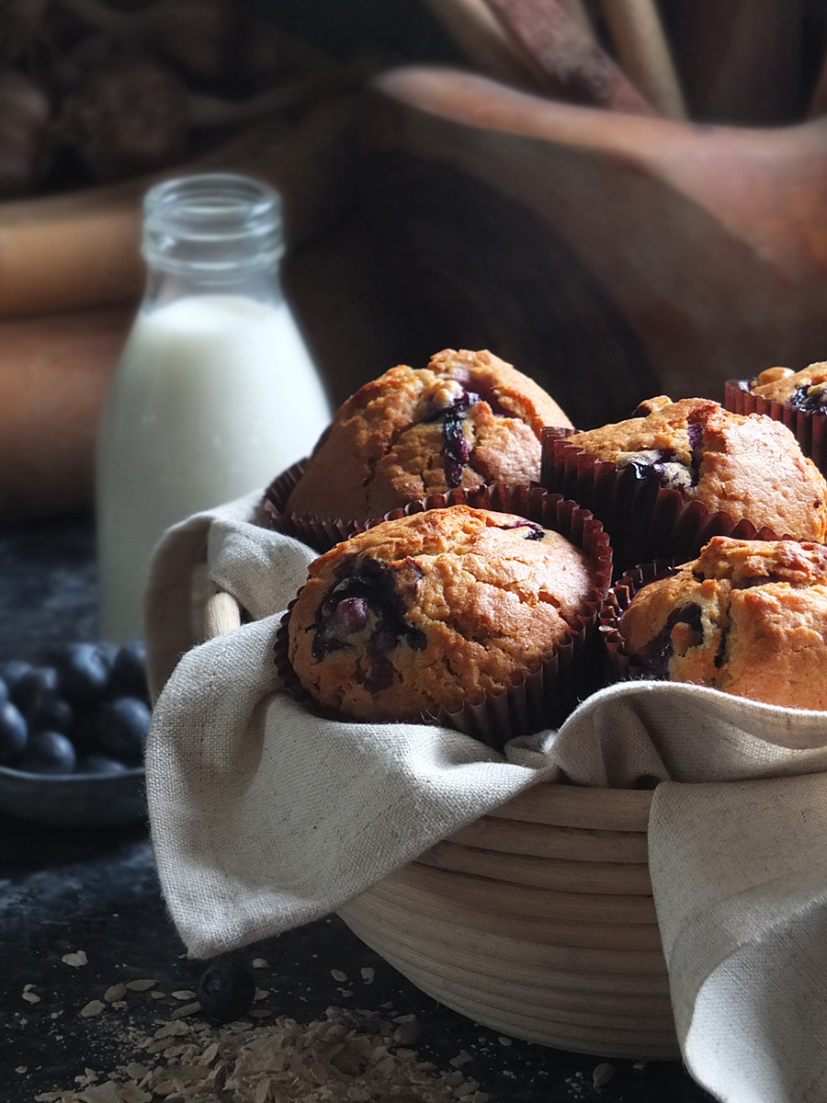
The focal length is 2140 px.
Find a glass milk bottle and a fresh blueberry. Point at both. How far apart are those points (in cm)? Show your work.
Glass milk bottle: at (198, 379), depth: about 67.2 cm
Fresh blueberry: at (125, 728), depth: about 60.0 cm
Difference in the image plane: about 10.5 cm
Depth difference = 67.2 - 60.0 = 7.2 cm
Distance = sqrt(difference in the image plane^2 + depth difference^2) = sqrt(10.5^2 + 7.2^2) = 12.7 cm
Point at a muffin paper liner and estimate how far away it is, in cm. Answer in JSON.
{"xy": [526, 686], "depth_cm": 45.2}
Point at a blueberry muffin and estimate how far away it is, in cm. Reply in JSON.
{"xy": [434, 611], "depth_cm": 45.6}
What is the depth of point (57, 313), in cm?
83.2
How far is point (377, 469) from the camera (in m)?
0.525
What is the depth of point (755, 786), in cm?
42.6
